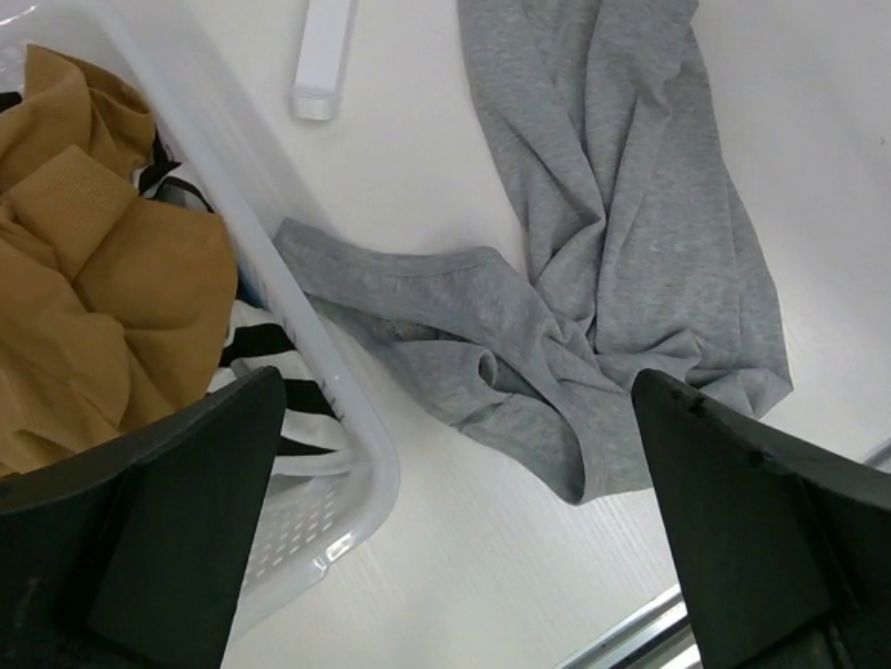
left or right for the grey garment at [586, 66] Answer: The grey garment at [586, 66]? right.
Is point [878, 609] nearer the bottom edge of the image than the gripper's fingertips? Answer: Yes.
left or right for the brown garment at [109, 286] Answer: The brown garment at [109, 286]? left.
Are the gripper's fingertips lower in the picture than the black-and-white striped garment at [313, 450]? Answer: No.
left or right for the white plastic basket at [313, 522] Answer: The white plastic basket at [313, 522]? left.
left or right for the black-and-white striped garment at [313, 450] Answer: The black-and-white striped garment at [313, 450]? left.
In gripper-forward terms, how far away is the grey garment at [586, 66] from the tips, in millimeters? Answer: 340 mm.
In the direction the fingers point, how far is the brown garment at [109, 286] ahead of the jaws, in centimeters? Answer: About 12.2 cm along the axis.
